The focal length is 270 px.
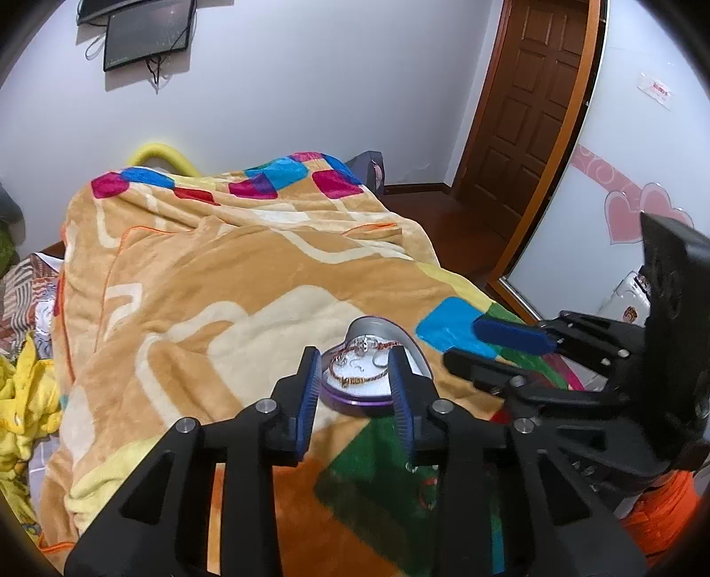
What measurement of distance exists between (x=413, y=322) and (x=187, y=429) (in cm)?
27.8

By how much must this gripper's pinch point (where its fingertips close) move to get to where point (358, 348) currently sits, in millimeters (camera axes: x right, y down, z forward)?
(3, 24, 122)

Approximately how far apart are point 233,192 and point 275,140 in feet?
2.579

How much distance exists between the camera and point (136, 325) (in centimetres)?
23.3

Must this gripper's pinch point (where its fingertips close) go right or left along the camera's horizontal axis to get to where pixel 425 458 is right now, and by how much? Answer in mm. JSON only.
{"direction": "right", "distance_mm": 21}

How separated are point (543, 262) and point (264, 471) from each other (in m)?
1.292

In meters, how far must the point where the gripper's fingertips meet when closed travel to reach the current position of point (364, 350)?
0.125

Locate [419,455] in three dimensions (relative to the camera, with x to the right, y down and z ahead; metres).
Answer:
(0.018, 0.049, 0.066)

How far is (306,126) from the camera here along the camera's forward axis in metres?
1.234

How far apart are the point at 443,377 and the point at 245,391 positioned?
19.2 centimetres

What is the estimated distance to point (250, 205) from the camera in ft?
1.904

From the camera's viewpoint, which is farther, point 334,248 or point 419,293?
point 334,248

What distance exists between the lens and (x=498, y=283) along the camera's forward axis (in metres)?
1.231

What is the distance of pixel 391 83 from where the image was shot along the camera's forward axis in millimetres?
1255

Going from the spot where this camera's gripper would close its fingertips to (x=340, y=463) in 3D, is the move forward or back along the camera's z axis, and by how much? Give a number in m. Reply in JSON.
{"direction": "forward", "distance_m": 0.054}

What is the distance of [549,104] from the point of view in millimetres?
1080

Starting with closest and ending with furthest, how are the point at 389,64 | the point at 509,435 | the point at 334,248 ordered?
the point at 509,435
the point at 334,248
the point at 389,64

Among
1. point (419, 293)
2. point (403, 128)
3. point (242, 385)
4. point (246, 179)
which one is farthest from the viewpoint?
point (403, 128)

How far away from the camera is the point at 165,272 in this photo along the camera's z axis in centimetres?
28.4

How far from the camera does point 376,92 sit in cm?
126.1

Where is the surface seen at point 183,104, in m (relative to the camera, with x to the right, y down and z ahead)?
(-0.761, -0.803, 0.819)

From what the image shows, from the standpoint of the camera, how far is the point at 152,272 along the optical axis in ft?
1.032

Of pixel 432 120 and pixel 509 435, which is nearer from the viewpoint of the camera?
pixel 509 435

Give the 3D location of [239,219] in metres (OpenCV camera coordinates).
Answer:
(-0.226, -0.129, 0.486)

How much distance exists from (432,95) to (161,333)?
6.281 feet

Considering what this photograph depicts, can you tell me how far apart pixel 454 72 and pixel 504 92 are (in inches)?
14.71
